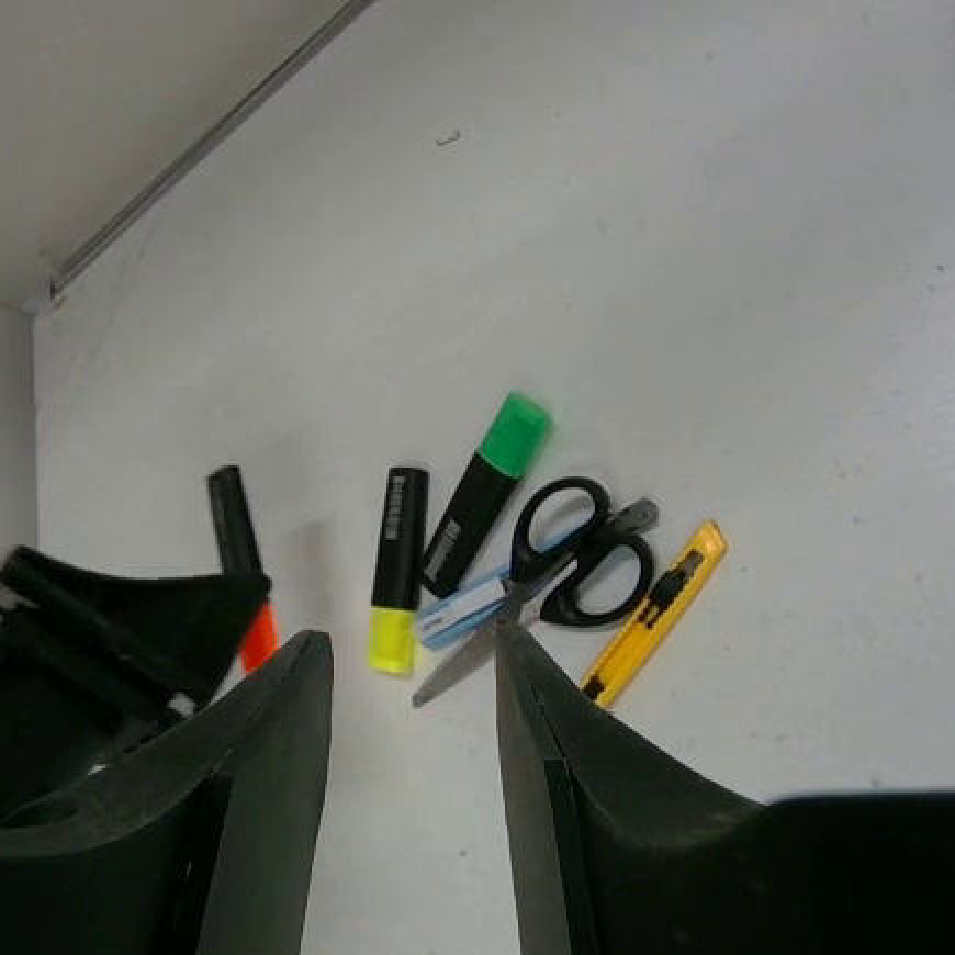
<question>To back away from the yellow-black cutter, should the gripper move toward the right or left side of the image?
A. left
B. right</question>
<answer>A. left</answer>
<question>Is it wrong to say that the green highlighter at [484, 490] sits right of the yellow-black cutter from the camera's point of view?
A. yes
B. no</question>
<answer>A. yes</answer>
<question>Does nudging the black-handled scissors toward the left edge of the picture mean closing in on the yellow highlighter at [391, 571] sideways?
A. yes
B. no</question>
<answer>A. yes</answer>
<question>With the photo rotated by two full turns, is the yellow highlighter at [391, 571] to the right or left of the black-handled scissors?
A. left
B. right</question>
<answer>A. left</answer>
